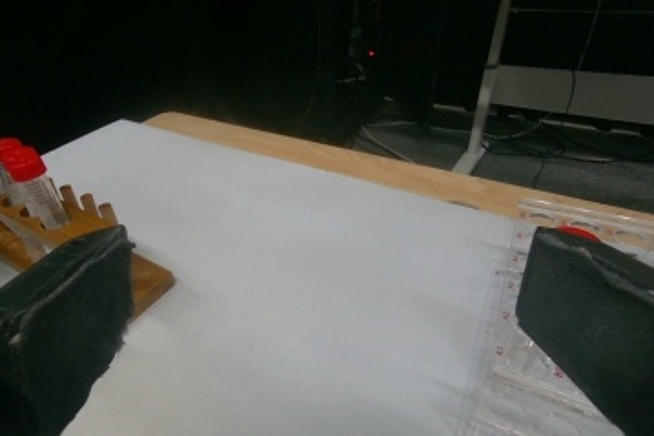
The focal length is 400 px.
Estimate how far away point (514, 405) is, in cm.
18.6
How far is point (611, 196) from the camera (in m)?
1.409
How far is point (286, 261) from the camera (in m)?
0.353
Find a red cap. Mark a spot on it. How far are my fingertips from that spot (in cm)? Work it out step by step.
Where the fingertips would meet: pixel (314, 241), depth ≈ 11.2 cm
Red cap: pixel (22, 161), depth ≈ 25.2 cm
Ahead = object depth - fingertip depth = 25.2 - 11.2 = 14.0 cm
Right of the fingertips ≈ -17.6 cm
Down from the fingertips ≈ -4.3 cm
Total distance = sqrt(ahead^2 + right^2 + down^2) = sqrt(14.0^2 + (-17.6)^2 + (-4.3)^2) = 22.9 cm
